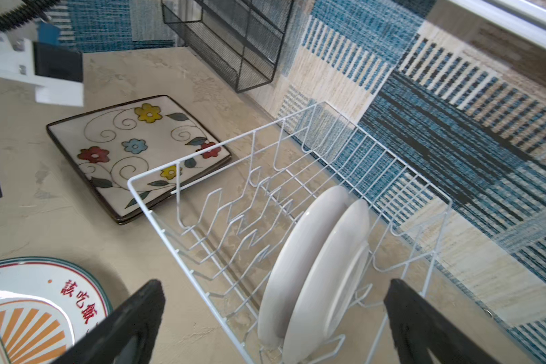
Which way — right or left — should the gripper move to back off from the square flowered plate at (114, 141)?
Answer:
right
Measured from the camera, is the round white plate at (307, 237) closer or farther than the dish rack at (223, 229)?
Answer:
closer
Is the robot hand farther left than the dish rack at (223, 229)?
Answer:
no
which direction does the round white plate at (307, 237) need to be dragged to reach the square flowered plate at (114, 141), right or left?
Answer:
left
Toward the round white plate at (307, 237): does the square flowered plate at (114, 141) go closer to the camera or farther from the camera?
Answer:
closer
From the square flowered plate at (114, 141), which vertical direction in the image leads to the round white plate at (307, 237)? Say up or down.
Answer:
down
To get to the square flowered plate at (114, 141), does the dish rack at (223, 229) need to travel up or down in the frame?
Answer:
up
